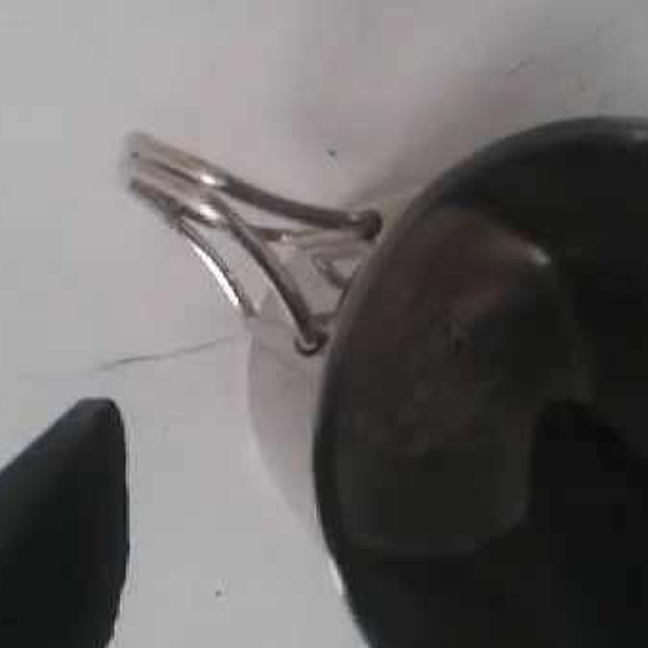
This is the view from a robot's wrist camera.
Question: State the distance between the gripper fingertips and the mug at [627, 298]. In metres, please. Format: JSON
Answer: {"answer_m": 0.079}

